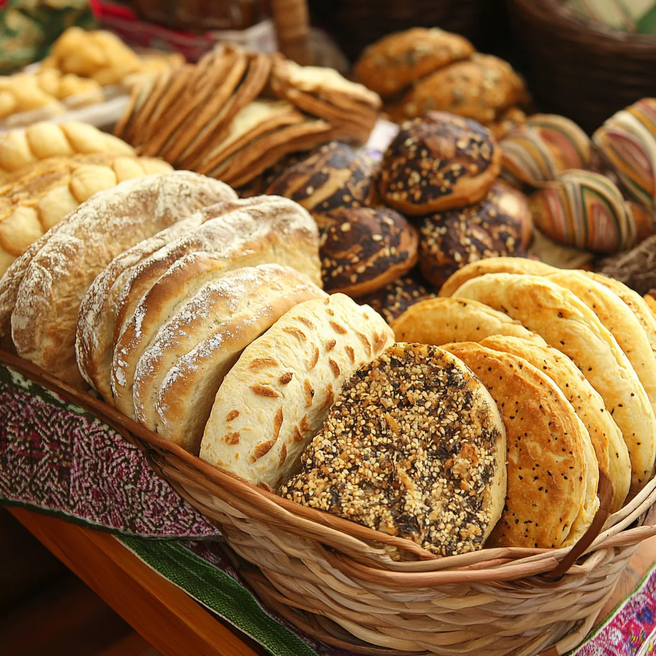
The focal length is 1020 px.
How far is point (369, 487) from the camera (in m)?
0.579
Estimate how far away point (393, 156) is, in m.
0.908
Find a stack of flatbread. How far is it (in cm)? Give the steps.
Pixel: (243, 112)
Edges: (118, 122), (378, 104)
Span in pixels = √((378 − 118)² + (122 − 104)²) = 261 px
True span ≈ 24.3 cm
Depth = focal length × true span / span in pixels = 1020 × 24.3 / 261 = 95.0 cm
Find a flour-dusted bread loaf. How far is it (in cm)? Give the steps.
Pixel: (201, 267)
Edges: (114, 339), (300, 206)
Span in pixels = √((300 − 114)² + (339 − 206)²) = 229 px
True span ≈ 14.2 cm
Depth = focal length × true span / span in pixels = 1020 × 14.2 / 229 = 63.2 cm
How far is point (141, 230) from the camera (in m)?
0.697
